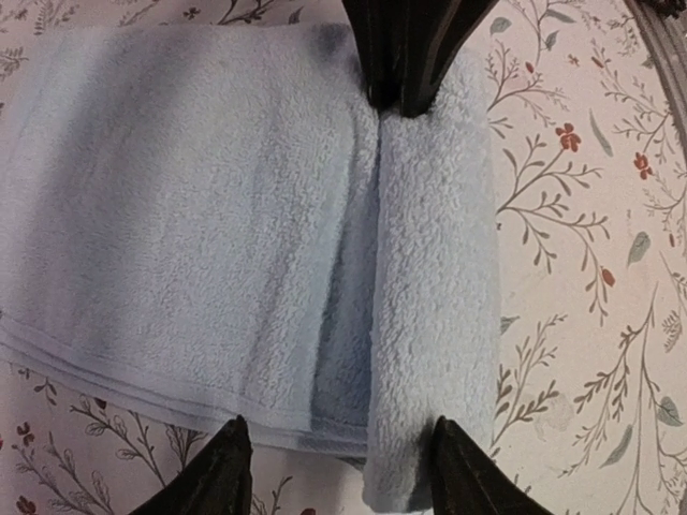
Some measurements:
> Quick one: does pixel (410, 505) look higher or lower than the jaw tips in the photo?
lower
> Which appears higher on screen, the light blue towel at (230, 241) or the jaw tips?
the light blue towel at (230, 241)
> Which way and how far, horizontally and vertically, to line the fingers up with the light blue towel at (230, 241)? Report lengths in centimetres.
4.1 cm to the left, 3.5 cm up
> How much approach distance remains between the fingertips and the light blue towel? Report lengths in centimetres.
~5.7 cm
